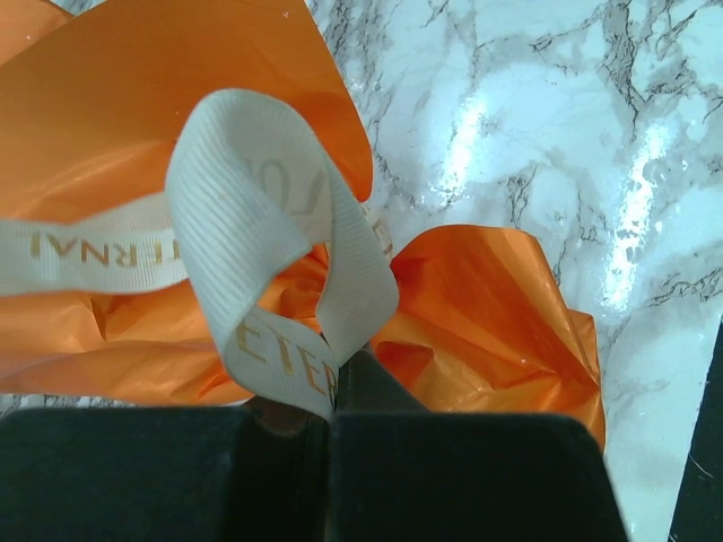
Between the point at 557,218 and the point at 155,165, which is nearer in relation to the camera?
the point at 155,165

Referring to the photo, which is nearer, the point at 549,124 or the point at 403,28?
the point at 549,124

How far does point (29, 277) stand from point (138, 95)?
0.082m

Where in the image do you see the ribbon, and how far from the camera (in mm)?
[102, 254], 159 mm

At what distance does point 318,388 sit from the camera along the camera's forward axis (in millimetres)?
89

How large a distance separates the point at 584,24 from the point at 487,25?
56mm

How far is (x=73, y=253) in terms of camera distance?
0.156 m

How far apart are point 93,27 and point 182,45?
0.031 m

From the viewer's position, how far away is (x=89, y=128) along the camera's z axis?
18.1cm

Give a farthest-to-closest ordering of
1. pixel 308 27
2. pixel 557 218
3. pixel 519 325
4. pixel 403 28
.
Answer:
pixel 403 28 > pixel 557 218 > pixel 519 325 > pixel 308 27

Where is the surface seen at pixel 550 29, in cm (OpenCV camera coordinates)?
(11.3, -14.9, 26.5)

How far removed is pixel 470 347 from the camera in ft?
0.571

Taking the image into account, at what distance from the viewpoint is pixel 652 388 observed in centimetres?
21.8

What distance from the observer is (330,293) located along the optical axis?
98 millimetres

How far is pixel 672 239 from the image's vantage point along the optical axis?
22.8 cm

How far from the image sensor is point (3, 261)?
0.150m

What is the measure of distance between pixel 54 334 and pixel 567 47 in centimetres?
29.8

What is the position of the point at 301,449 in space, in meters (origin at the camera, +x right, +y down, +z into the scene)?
(-0.007, 0.018, 0.047)
